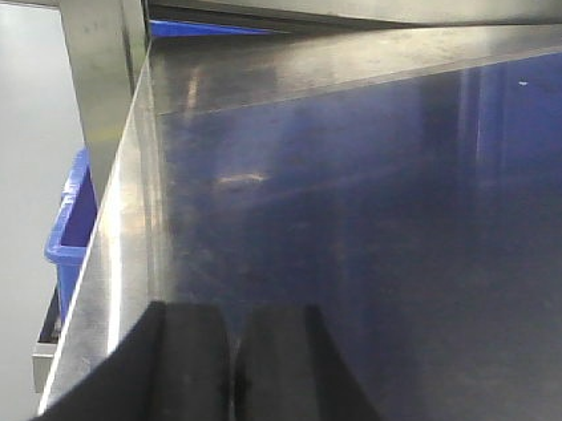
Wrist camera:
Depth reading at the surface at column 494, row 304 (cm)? ~28.5 centimetres.
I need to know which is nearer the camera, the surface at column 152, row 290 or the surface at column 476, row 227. The surface at column 152, row 290.
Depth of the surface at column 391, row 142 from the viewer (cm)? ~41.3 centimetres.
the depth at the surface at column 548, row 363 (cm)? ~25.4 centimetres.
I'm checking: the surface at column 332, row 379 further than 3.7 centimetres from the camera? Yes.
